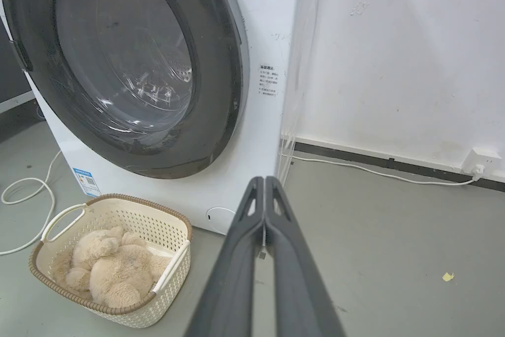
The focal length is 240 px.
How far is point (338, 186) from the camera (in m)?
0.894
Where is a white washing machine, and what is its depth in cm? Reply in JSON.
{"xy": [167, 74], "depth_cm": 48.0}
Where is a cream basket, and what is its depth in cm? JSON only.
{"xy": [162, 226], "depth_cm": 60.7}
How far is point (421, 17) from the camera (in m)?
0.686
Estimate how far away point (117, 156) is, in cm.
53.7
